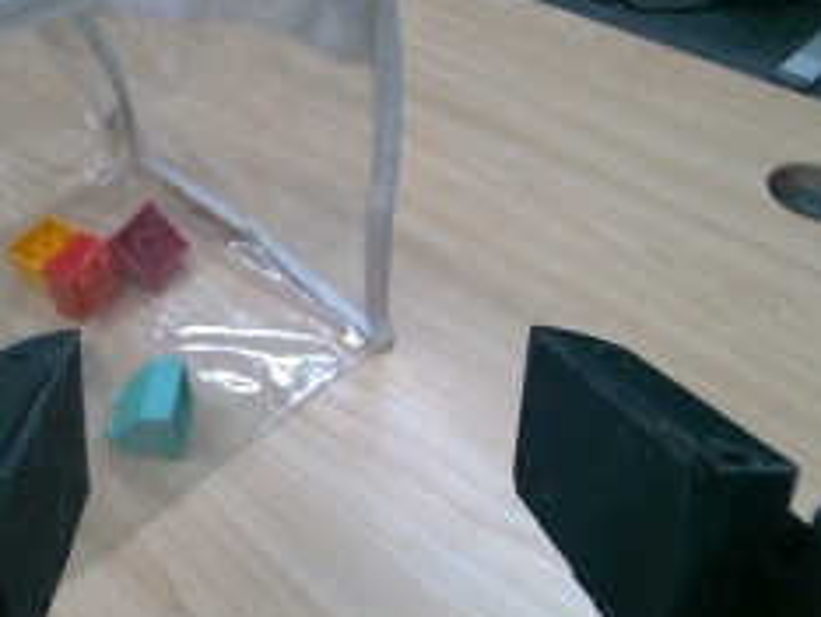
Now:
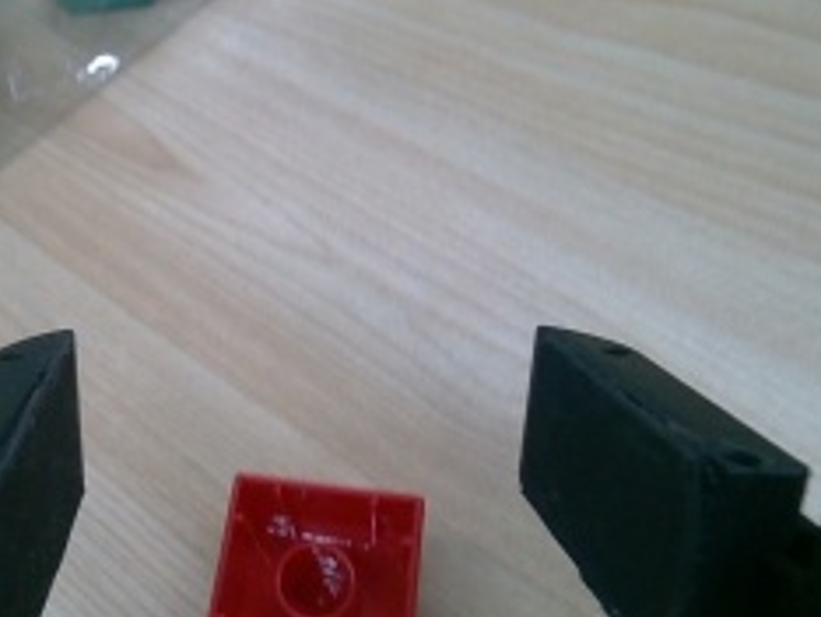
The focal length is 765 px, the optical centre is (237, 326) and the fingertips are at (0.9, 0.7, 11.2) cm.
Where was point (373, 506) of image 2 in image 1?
out of view
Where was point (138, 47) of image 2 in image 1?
[167, 497]
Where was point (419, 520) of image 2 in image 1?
out of view
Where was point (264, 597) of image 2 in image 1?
out of view
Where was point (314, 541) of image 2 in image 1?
out of view
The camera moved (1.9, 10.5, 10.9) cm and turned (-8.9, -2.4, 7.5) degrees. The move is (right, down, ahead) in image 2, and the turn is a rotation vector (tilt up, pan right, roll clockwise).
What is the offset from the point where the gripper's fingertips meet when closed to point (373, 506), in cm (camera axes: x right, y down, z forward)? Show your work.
In image 1: out of view, so can't triangulate
Depth by eye ~ 12.5 cm
Right of the camera = (x - centre x) * depth / focal length = (373 - 237) * 12.5 / 765 = 2.2 cm
Down from the camera = (y - centre y) * depth / focal length = (506 - 326) * 12.5 / 765 = 2.9 cm
From the fingertips = (right, down, depth) - fingertips = (2.2, 2.9, 12.5) - (0.9, 0.7, 11.2) = (1.3, 2.2, 1.3) cm
Between the fingers? no
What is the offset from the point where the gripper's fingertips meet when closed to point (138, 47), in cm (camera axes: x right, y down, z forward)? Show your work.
In image 1: (167, 497)
Lens distortion: small
With the camera's turn undone = (167, 497) rotated by (8.9, 2.4, -7.5) degrees = (215, 381)
Disparity in y = 381 - 47 = 334 px
Pixels from centre = 381 - 326 = 55 px
Depth = (focal length * move down - pixels from centre * move ahead) / disparity = (765 * 10.5 - 55 * 10.9) / 334 = (8032.5 - 599.5) / 334 = 7433 / 334 = 22.3 cm
Right of the camera = (x - centre x) * depth / focal length = (138 - 237) * 22.3 / 765 = -2.9 cm
Down from the camera = (y - centre y) * depth / focal length = (47 - 326) * 22.3 / 765 = -8.1 cm
From the fingertips = (right, down, depth) - fingertips = (-2.9, -8.1, 22.3) - (0.9, 0.7, 11.2) = (-3.8, -8.8, 11.1) cm
Between the fingers? no
